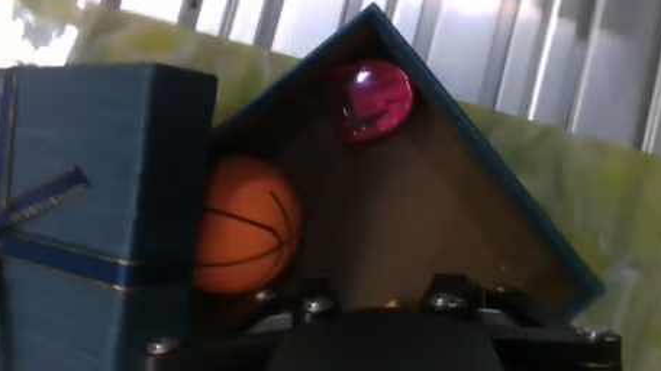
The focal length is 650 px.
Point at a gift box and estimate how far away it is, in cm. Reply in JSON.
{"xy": [67, 147], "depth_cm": 24.4}
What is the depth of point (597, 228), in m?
0.326
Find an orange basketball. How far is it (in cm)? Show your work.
Pixel: (251, 223)
Opposite edges: (239, 293), (263, 160)
Size in pixels = sqrt((263 - 239)**2 + (293 - 160)**2) = 135 px
True size ~ 5.6 cm
Distance = focal length * true size / size in pixels = 650 * 5.6 / 135 = 27.0 cm
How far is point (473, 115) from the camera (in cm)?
33.2
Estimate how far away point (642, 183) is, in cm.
32.8
